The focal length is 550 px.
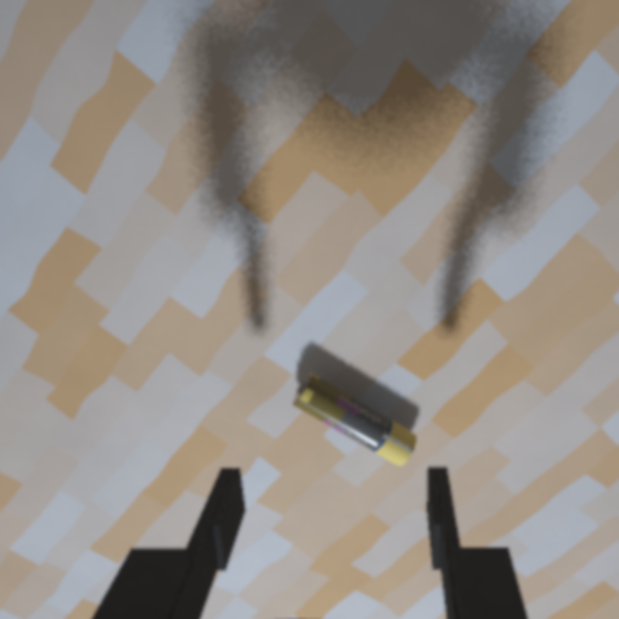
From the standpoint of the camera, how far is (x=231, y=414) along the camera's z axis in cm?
22.8

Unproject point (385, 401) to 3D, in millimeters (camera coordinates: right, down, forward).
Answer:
(31, 38, 216)

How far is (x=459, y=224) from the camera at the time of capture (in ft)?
0.609

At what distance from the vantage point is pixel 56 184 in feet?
0.660

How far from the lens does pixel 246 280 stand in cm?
20.5

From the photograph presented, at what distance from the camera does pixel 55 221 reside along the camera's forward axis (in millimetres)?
206

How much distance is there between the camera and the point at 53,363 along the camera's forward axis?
23.0 centimetres

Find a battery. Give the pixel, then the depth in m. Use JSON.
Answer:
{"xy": [354, 419], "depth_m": 0.206}

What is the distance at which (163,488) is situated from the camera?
248mm

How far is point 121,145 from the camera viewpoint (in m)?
0.193
